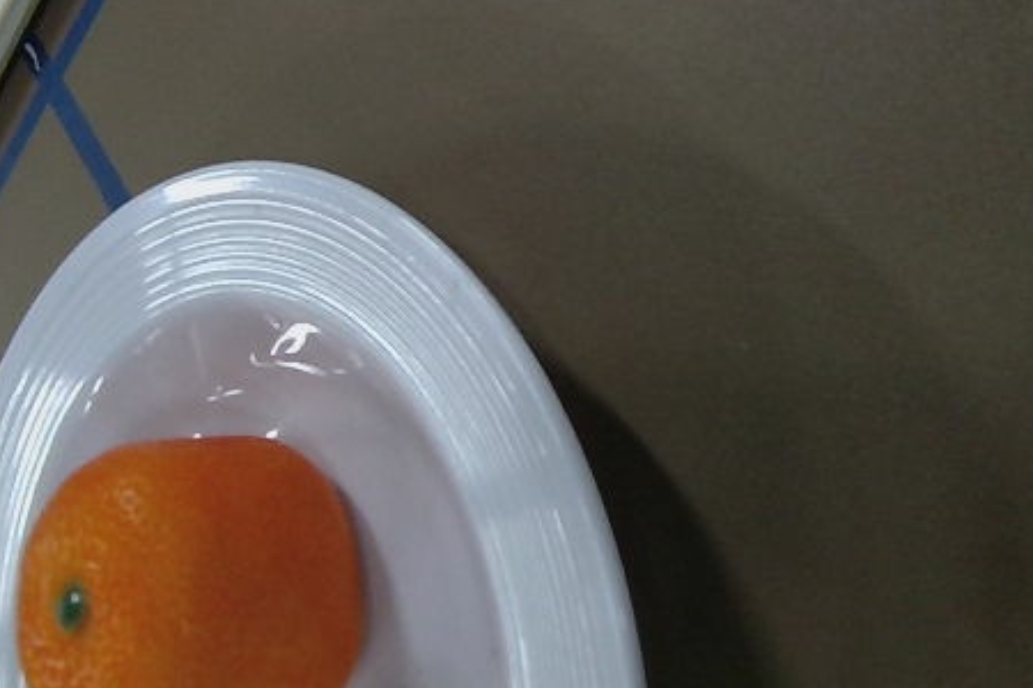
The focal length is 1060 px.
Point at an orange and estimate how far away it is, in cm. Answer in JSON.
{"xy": [193, 585], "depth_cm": 19.7}
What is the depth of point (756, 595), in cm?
18.7
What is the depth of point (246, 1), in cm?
29.9
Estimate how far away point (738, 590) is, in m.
0.189
